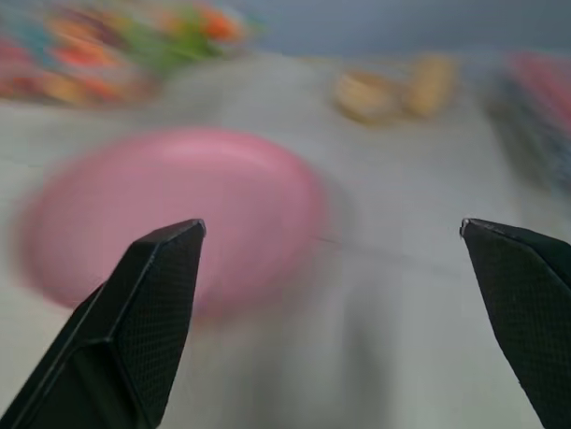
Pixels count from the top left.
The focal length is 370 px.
Tell me: pixel (x=505, y=244) or pixel (x=412, y=84), which is nearer the camera?
pixel (x=505, y=244)
What is the depth value of pixel (x=78, y=347) (cm)? Digits only.
5.5
Is pixel (x=353, y=367) or pixel (x=138, y=381) the nearer one?
pixel (x=138, y=381)
Of pixel (x=146, y=270) and pixel (x=400, y=92), which lies nearer to the camera?
pixel (x=146, y=270)
